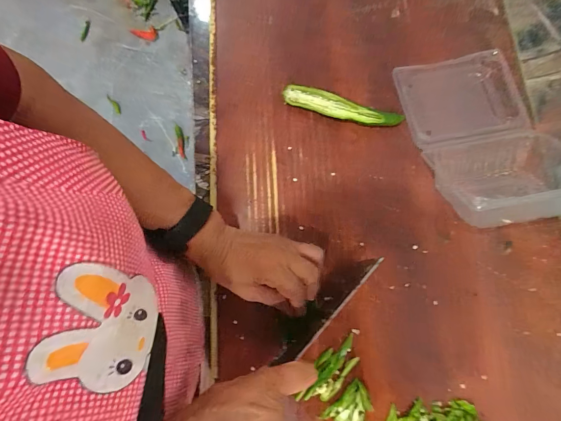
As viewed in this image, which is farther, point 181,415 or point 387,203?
point 387,203

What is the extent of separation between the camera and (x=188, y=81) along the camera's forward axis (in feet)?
4.117

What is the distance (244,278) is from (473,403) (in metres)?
0.265

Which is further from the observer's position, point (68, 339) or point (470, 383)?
point (470, 383)

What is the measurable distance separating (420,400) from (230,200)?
0.981ft

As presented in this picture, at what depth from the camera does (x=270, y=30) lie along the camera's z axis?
1.425 ft

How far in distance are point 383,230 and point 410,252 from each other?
0.124 feet

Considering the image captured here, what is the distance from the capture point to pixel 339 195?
38.1 cm

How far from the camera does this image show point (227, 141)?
1.329 feet

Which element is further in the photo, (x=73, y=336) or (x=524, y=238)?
(x=524, y=238)

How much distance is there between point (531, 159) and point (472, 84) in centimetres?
12.1

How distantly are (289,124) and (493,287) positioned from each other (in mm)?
302

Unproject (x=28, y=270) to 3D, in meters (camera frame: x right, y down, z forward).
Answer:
(-0.114, 0.027, 0.141)

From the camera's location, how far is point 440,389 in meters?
0.325

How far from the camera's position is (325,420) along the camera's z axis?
32.6 centimetres

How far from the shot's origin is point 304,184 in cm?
38.7

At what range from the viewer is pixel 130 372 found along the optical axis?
0.182 m

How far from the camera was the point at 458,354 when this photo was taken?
1.094 feet

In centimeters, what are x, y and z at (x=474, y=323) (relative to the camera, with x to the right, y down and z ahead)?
(21.0, 12.3, 34.0)

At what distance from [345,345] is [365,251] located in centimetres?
10.5

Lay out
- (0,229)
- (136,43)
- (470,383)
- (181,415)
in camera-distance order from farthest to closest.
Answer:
(136,43), (470,383), (181,415), (0,229)

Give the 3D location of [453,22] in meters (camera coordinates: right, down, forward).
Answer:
(0.234, -0.254, 0.424)

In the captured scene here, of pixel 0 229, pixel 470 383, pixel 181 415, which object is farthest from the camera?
pixel 470 383
